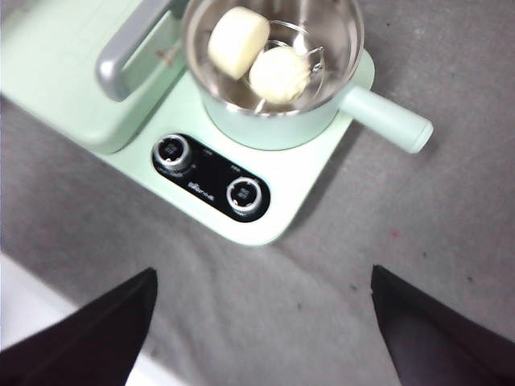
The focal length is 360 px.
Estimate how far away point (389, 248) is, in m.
0.407
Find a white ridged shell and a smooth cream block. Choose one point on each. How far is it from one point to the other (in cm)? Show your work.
White ridged shell: pixel (279, 74), depth ≈ 32.5 cm
Smooth cream block: pixel (239, 41), depth ≈ 32.6 cm
Difference across the image ≈ 4.7 cm
Depth difference = 32.6 - 32.5 = 0.1 cm
Distance = √(difference across the image² + depth difference²) = √(4.7² + 0.1²) = 4.7 cm
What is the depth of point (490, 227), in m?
0.411
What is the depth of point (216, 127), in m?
0.388
